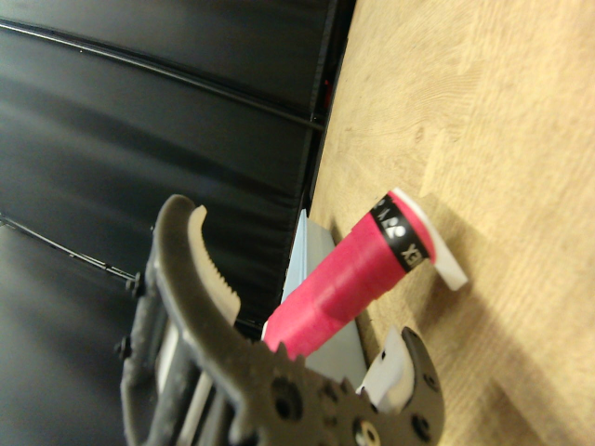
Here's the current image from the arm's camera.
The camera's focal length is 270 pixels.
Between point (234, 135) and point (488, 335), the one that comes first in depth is point (488, 335).
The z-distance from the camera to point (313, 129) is 64.7 cm.
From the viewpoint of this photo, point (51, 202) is 68.5 cm away.
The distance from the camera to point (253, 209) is 68.1 cm.
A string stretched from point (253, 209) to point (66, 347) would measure 53.6 cm.
